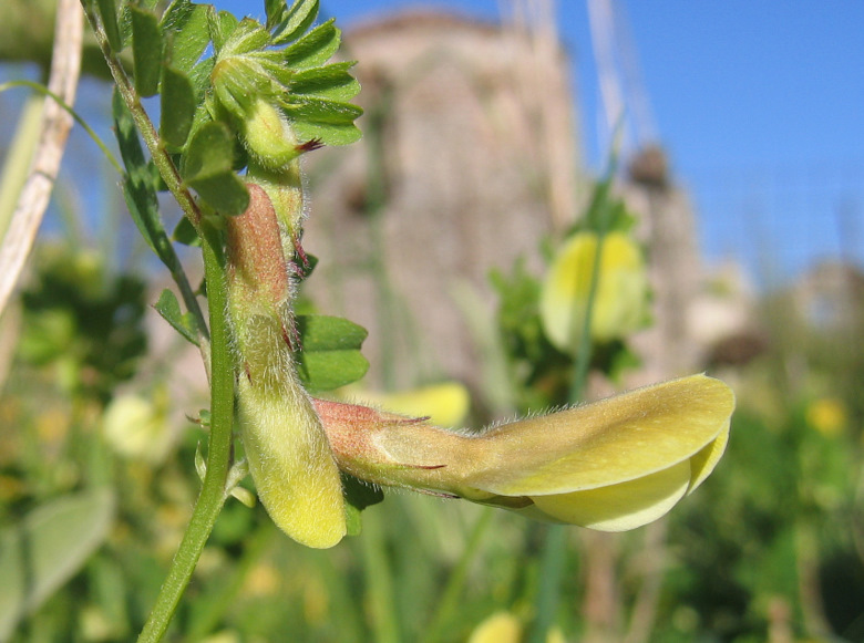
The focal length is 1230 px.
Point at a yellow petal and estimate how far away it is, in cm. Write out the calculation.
Pixel: (606, 439)
Edge pixels: (466, 481), (732, 406)
Size in pixels = √((732 - 466)² + (481 - 406)²) = 276 px
Real size ≈ 1.8 cm
Depth = focal length × real size / size in pixels = 1230 × 1.8 / 276 = 8.0 cm
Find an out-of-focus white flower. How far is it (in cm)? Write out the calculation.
Pixel: (137, 428)
Edge pixels: (108, 405), (167, 452)
Size in pixels = √((167 - 108)² + (452 - 405)²) = 75 px
Real size ≈ 1.4 cm
Depth = focal length × real size / size in pixels = 1230 × 1.4 / 75 = 23.0 cm
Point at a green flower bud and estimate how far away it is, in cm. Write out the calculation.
Pixel: (276, 387)
Edge pixels: (249, 185), (309, 543)
Size in pixels = √((309 - 249)² + (543 - 185)²) = 363 px
Real size ≈ 2.4 cm
Depth = focal length × real size / size in pixels = 1230 × 2.4 / 363 = 8.1 cm
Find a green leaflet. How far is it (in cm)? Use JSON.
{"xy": [215, 169], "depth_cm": 7.1}
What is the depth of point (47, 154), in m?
0.113
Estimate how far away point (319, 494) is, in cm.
8.1
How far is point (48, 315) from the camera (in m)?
0.198
